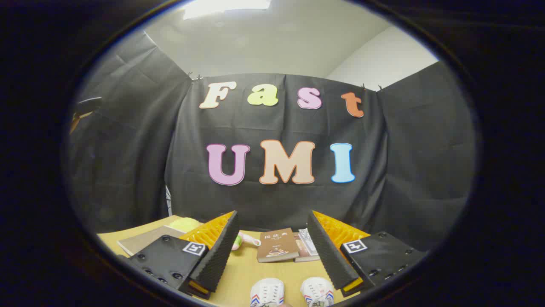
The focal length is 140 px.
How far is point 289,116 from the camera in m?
1.009

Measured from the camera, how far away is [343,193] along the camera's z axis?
2.821 feet

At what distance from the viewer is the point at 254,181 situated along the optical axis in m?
0.923

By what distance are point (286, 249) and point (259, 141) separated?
0.785m

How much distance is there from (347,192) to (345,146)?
0.375 m

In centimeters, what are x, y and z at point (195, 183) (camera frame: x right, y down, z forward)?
(-59.3, 21.0, 89.2)

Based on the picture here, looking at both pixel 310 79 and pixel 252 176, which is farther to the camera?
pixel 310 79

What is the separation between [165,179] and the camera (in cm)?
84.1

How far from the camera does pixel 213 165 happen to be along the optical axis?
0.946m

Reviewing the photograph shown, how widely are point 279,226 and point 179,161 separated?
92.0cm

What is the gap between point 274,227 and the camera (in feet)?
2.820

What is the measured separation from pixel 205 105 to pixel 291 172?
3.232 ft

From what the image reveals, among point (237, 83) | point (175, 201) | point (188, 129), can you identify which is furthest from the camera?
point (237, 83)

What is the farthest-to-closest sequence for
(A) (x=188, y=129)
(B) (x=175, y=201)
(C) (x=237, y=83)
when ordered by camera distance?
(C) (x=237, y=83) → (A) (x=188, y=129) → (B) (x=175, y=201)

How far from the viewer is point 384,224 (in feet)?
2.198

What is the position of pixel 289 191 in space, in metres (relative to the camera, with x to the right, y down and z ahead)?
(0.088, 0.248, 0.902)

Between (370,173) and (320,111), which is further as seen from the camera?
(320,111)

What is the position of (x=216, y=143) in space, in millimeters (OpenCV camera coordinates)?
(-449, -138, 984)

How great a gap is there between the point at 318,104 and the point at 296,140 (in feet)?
1.367

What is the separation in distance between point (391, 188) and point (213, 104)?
1628 mm

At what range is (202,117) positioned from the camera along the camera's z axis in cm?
102.7

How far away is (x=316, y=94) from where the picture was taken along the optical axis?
3.424 feet

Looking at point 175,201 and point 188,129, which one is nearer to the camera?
point 175,201
